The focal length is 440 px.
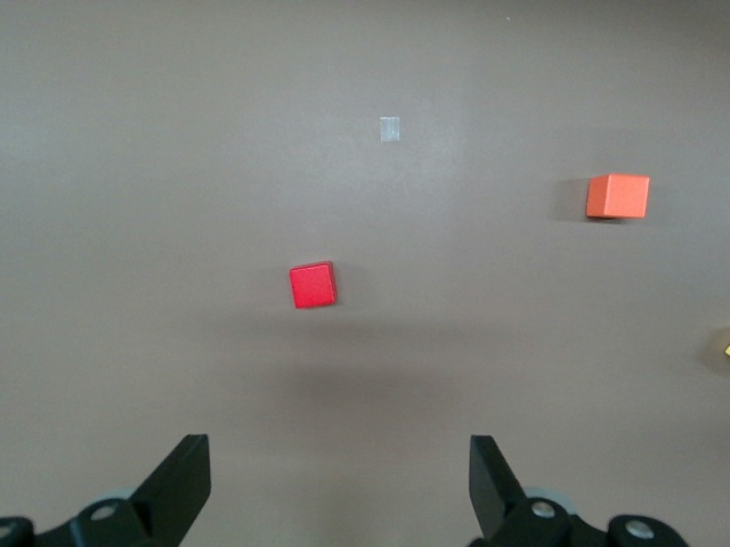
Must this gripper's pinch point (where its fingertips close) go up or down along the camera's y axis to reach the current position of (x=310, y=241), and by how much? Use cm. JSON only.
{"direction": "up", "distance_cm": 11.1}

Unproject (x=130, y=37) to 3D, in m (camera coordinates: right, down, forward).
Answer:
(-0.297, -0.302, 0.547)

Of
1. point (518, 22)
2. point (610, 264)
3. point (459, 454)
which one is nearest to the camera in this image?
point (518, 22)

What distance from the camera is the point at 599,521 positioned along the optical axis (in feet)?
2.059

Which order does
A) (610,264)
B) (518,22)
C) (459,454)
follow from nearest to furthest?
1. (518,22)
2. (610,264)
3. (459,454)

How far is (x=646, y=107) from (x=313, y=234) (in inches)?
17.76

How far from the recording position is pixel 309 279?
1.762ft

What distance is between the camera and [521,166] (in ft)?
1.848

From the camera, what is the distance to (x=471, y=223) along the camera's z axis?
1.881 ft

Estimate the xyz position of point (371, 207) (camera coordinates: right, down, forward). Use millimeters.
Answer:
(3, -91, 572)

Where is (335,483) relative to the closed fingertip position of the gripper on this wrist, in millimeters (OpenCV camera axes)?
(-36, 229, 459)

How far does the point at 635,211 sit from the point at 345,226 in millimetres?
353

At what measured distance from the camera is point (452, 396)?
60.5cm

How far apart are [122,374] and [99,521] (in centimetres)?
58.1

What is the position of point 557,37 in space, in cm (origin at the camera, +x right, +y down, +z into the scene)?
(23.3, -29.9, 54.2)

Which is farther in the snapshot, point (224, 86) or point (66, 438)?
point (66, 438)

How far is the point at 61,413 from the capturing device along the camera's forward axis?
612 millimetres

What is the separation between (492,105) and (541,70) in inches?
2.90

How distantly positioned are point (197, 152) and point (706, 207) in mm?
661

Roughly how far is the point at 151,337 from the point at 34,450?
241mm

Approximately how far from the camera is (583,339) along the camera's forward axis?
593mm

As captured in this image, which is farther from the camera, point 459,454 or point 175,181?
point 459,454

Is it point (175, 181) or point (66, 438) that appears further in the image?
point (66, 438)

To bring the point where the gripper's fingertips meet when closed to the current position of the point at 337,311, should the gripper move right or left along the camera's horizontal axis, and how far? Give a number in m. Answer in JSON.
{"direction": "left", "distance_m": 0.032}

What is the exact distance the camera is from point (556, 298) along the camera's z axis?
1.920 ft

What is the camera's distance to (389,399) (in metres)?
0.606

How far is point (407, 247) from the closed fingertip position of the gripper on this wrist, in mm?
431
